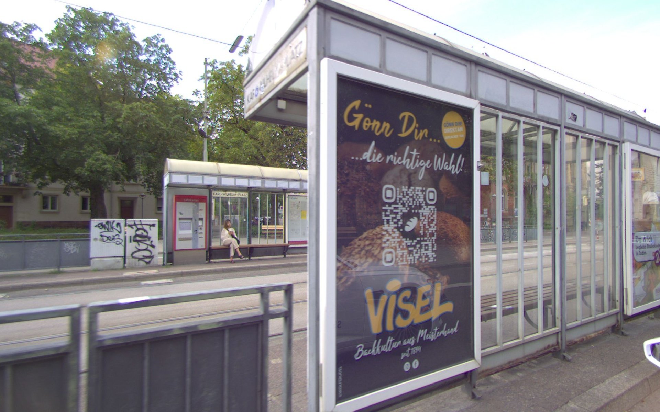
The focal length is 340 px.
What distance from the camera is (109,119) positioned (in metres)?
19.0

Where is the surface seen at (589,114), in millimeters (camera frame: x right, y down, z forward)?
(2635, -927, 3473)

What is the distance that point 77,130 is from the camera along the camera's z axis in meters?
18.5

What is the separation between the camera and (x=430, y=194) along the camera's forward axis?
232 centimetres

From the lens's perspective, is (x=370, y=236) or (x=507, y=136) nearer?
(x=370, y=236)

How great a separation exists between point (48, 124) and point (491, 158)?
830 inches

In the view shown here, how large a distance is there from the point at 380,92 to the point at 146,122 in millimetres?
20808

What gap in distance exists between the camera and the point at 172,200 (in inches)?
384

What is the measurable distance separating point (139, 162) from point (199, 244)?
36.2ft

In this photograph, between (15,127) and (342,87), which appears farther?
(15,127)

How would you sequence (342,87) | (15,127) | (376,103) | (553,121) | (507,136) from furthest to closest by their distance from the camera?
(15,127) → (553,121) → (507,136) → (376,103) → (342,87)

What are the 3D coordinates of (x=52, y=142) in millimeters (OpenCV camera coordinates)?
(-15211, -3448, 18397)

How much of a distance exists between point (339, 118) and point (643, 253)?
4463mm

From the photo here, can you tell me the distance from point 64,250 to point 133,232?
1.66m

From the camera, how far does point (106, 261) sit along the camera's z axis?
9.05 meters

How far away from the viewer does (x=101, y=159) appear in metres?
17.4

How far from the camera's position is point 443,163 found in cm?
233

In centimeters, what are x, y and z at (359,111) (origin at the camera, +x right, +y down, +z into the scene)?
(15, -53, 193)

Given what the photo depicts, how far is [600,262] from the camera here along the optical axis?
3640 mm

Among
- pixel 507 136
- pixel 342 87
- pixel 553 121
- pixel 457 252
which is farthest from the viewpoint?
pixel 553 121

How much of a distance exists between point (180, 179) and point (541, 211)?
9149 mm

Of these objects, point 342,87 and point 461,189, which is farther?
point 461,189

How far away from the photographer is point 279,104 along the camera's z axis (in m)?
3.16
